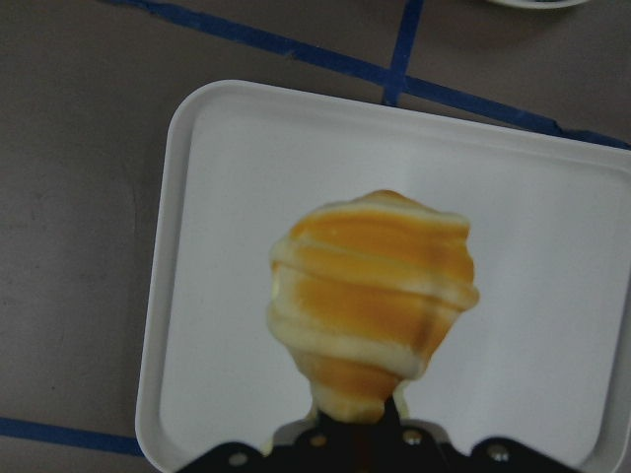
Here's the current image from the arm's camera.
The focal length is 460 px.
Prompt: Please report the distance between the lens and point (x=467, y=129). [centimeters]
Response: roughly 26.9 cm

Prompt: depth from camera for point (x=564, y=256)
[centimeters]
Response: roughly 28.9 cm

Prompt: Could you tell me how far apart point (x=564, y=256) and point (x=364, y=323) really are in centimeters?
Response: roughly 21.3 cm

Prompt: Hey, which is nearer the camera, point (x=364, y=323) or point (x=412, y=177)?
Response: point (x=364, y=323)

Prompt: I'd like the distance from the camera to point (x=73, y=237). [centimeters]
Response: roughly 24.6 cm

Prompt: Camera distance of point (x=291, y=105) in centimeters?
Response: roughly 25.4 cm

